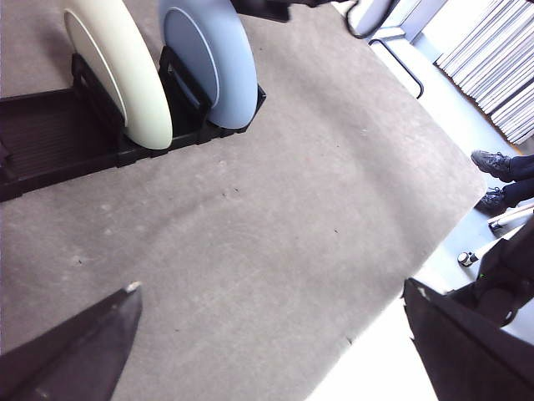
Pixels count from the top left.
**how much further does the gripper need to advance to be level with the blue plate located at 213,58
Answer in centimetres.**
33.9 cm

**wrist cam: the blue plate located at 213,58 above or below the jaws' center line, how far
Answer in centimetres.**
7.1 cm up

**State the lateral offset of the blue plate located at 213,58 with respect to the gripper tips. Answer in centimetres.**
6.7 cm to the left

